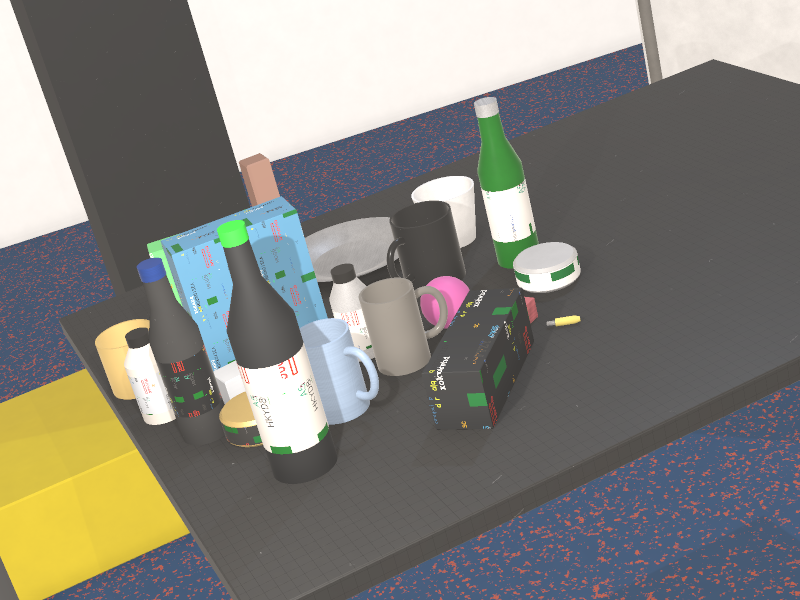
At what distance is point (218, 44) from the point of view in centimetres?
500.2

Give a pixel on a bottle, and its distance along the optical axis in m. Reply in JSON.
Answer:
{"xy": [503, 187], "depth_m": 1.914}

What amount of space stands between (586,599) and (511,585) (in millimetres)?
158

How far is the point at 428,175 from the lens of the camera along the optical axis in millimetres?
2346

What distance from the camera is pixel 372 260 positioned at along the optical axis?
2.09 meters

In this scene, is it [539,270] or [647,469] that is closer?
[539,270]

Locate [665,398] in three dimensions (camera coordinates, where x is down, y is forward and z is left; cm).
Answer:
(10.8, 159.0, -29.1)

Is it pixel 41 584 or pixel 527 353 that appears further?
pixel 41 584

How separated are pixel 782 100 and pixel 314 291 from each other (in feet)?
2.91

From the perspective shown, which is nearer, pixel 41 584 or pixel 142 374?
pixel 142 374

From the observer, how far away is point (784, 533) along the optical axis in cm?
270.0

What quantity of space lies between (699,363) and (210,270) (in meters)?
0.59

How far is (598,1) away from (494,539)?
293.6 centimetres

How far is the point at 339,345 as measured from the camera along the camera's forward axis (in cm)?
167.0

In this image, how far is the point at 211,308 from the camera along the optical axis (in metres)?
1.79

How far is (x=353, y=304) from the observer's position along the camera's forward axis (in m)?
1.80

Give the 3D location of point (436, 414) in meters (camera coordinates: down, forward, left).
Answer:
(0.129, 1.632, -0.041)

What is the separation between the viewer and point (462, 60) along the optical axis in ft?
17.26
